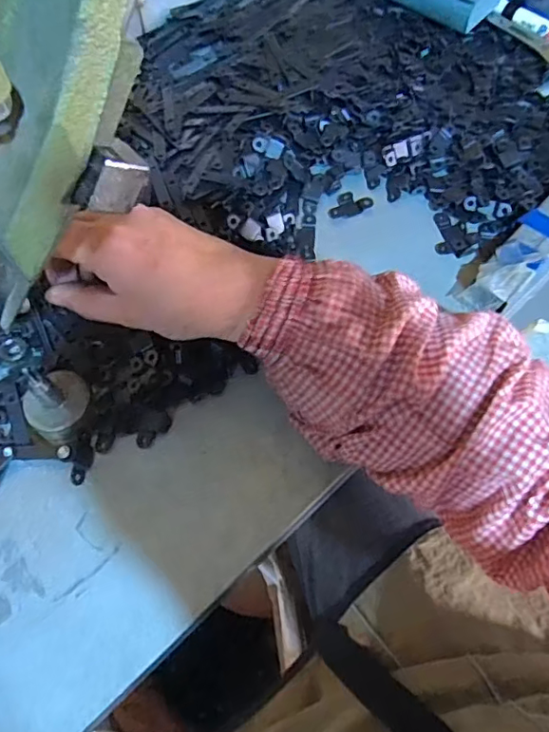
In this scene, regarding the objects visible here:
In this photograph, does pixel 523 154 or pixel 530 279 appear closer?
pixel 530 279

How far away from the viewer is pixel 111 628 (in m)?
0.310

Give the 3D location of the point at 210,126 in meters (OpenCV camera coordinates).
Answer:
(-0.050, -0.188, 0.436)

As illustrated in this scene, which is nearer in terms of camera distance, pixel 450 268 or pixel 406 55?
pixel 450 268

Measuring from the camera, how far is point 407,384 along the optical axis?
0.280m

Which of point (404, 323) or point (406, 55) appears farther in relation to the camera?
point (406, 55)

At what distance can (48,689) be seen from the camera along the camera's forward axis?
298mm

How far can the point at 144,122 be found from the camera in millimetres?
438

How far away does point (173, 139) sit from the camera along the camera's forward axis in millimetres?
430

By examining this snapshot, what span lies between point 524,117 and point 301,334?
313 millimetres

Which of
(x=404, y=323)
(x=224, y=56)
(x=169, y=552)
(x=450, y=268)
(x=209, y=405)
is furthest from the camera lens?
(x=224, y=56)

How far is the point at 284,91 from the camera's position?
17.69 inches

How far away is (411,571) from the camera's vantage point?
49.2 cm

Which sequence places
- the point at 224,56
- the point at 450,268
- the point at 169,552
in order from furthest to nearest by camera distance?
the point at 224,56 → the point at 450,268 → the point at 169,552

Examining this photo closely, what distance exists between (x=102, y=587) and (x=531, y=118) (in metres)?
0.470

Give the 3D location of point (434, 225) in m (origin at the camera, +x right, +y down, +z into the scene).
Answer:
(0.121, -0.106, 0.418)

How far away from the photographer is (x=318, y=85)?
448mm

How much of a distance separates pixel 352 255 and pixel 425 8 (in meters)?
0.269

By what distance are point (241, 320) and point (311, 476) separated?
0.349 ft

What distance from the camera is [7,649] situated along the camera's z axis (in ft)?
1.002

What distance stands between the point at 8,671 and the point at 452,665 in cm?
33.1

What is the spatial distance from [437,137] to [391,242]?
0.100m

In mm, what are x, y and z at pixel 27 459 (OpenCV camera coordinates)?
(-153, 57, 350)
